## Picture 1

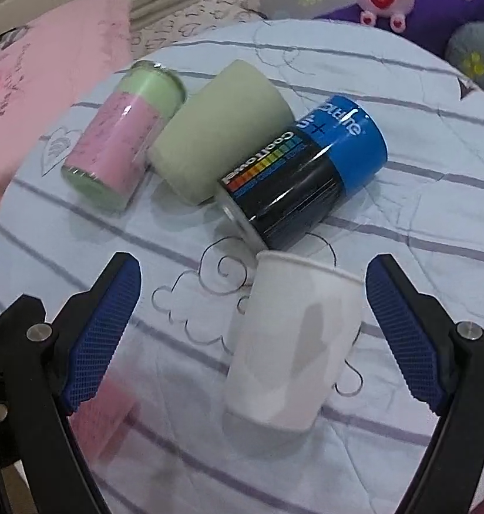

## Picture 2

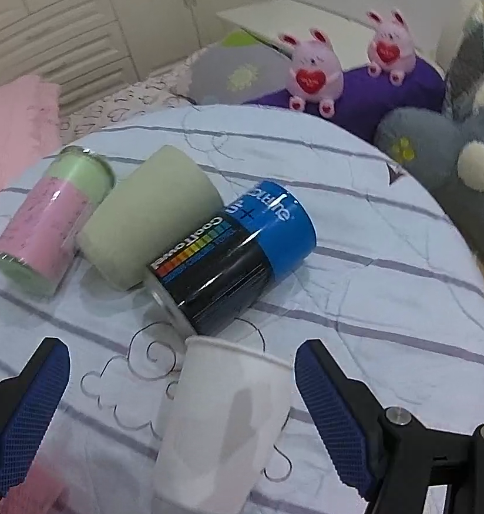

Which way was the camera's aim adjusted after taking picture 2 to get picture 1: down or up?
Down.
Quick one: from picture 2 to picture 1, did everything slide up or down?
Up.
